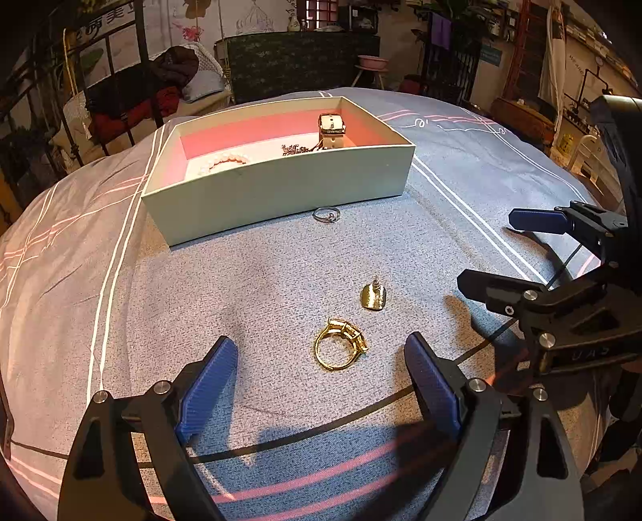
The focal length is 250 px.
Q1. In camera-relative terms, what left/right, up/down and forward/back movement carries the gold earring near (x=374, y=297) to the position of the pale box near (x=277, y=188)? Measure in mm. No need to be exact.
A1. left: 58, up: 69 and forward: 24

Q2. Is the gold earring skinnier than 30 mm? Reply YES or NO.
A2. YES

